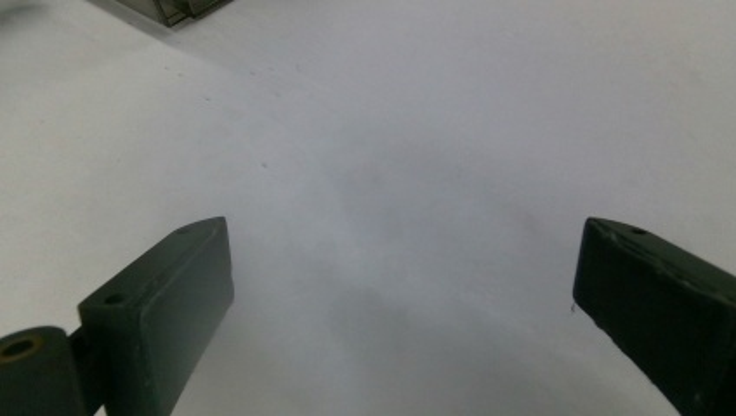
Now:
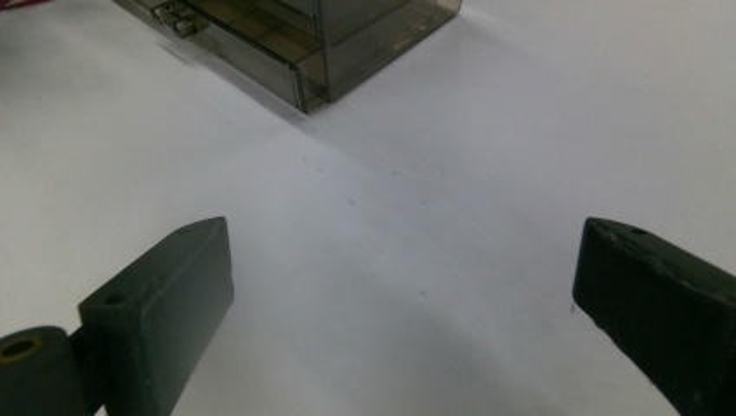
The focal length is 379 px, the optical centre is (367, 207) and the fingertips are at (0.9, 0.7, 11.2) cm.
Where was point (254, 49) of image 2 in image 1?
out of view
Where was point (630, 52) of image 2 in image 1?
out of view
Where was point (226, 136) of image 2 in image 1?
[88, 51]
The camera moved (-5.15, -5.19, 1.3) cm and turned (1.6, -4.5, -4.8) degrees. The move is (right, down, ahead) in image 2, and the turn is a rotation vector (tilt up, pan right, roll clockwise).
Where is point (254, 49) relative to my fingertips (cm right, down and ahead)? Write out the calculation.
Same point in image 1: out of view, so can't triangulate
Depth ≈ 20.0 cm
Right of the camera = (x - centre x) × depth / focal length = (254 - 367) × 20.0 / 379 = -6.0 cm
Down from the camera = (y - centre y) × depth / focal length = (49 - 207) × 20.0 / 379 = -8.3 cm
Offset = (right, down, depth) - fingertips = (-6.0, -8.3, 20.0) - (0.9, 0.7, 11.2) = (-6.9, -9.0, 8.8) cm
Is that point where the fingertips would close? no
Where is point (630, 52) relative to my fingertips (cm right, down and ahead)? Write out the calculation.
Same point in image 1: out of view, so can't triangulate
Depth ≈ 24.6 cm
Right of the camera ≈ 17.3 cm
Down from the camera ≈ -10.2 cm
Offset = (right, down, depth) - fingertips = (17.3, -10.2, 24.6) - (0.9, 0.7, 11.2) = (16.4, -10.9, 13.4) cm
Is that point where the fingertips would close? no
